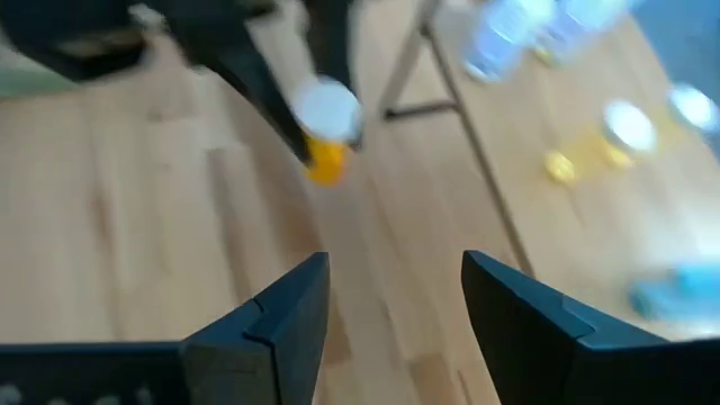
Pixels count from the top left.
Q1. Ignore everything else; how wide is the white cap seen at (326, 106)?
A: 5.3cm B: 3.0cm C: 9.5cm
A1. B

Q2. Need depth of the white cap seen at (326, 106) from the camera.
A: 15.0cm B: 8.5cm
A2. A

